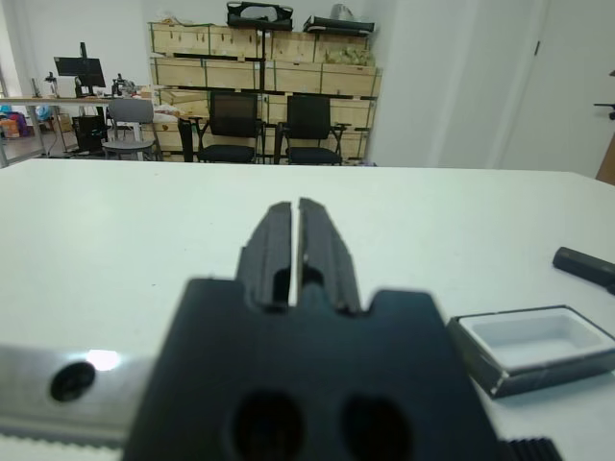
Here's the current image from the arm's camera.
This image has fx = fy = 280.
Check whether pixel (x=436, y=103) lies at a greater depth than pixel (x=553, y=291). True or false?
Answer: true
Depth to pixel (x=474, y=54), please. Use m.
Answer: 2.37 m
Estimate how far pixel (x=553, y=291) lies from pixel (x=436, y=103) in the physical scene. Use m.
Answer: 2.81 m
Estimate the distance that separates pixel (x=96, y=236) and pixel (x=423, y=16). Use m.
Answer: 2.99 m
